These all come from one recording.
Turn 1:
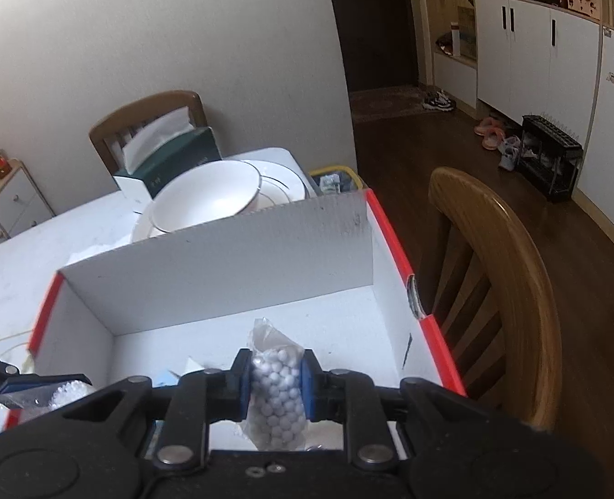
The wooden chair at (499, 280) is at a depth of 0.318 metres.
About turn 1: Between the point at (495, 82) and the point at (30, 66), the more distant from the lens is the point at (495, 82).
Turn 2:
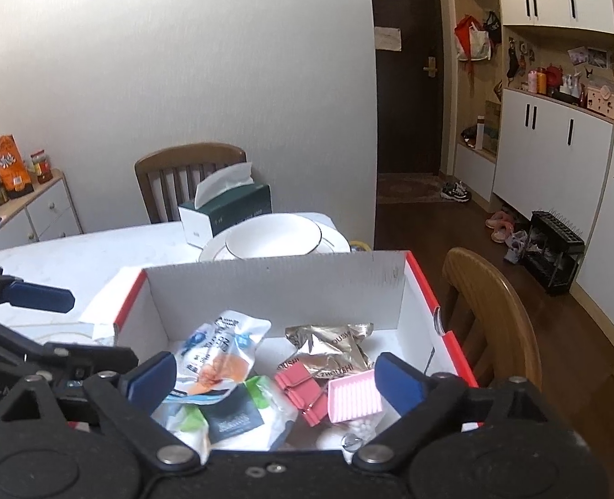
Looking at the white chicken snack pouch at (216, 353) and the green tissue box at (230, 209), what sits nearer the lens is the white chicken snack pouch.
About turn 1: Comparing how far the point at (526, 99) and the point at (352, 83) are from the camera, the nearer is the point at (526, 99).
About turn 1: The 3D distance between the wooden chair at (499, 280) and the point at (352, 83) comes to 2.719 metres.
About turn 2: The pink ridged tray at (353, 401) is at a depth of 0.250 metres.
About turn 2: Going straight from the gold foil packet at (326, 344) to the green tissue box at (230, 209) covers 0.317 metres.
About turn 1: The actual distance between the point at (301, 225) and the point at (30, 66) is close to 1.260 metres.
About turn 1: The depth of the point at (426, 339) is 0.160 metres.
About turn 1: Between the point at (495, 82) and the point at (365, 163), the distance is 1.076 metres.
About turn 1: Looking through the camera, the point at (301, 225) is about 0.259 metres away.
